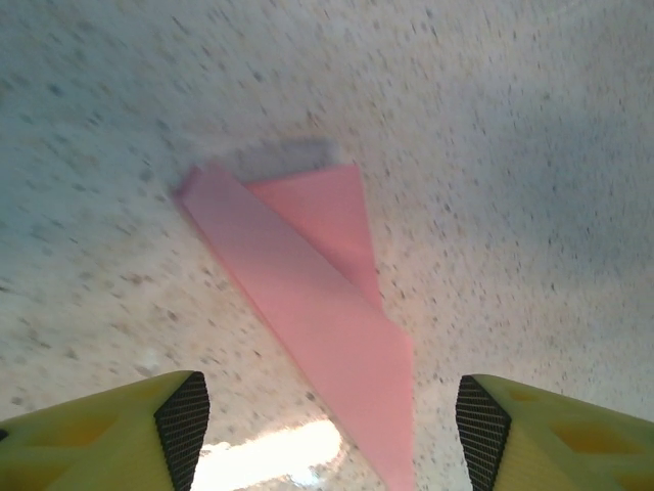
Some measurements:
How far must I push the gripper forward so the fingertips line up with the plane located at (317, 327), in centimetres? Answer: 8 cm
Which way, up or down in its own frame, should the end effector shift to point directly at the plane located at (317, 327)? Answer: down
